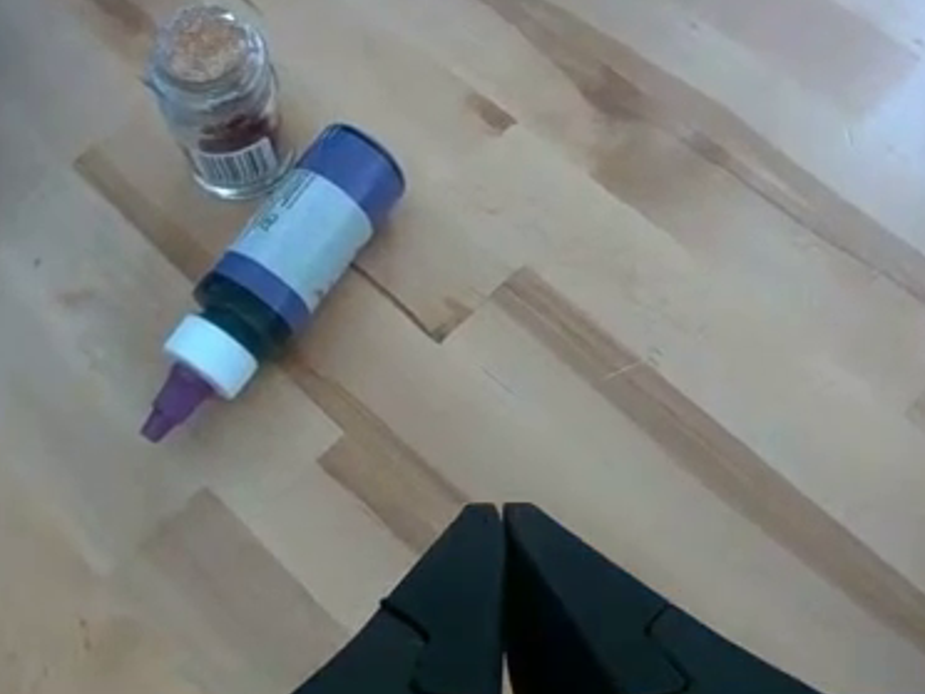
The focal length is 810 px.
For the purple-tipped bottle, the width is 3cm.
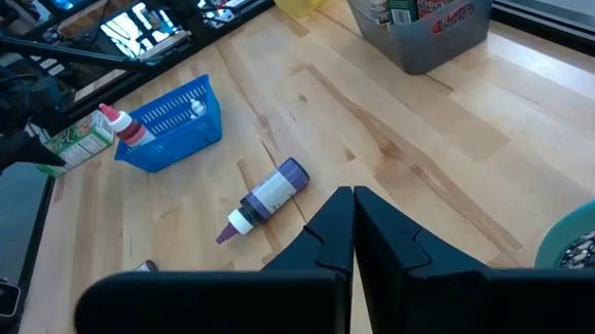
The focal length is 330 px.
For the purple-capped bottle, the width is 3cm.
